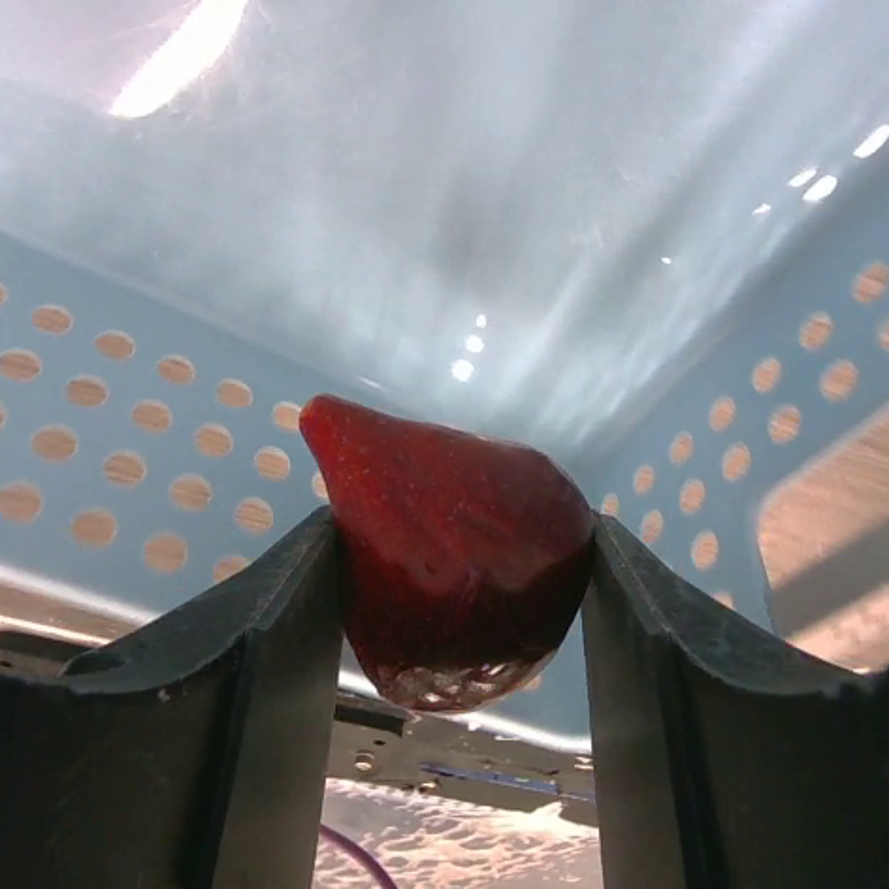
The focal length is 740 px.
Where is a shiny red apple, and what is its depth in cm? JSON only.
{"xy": [466, 545], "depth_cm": 12.2}
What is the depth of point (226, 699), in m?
0.073
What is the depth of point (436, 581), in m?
0.119
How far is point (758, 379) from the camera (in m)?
0.169
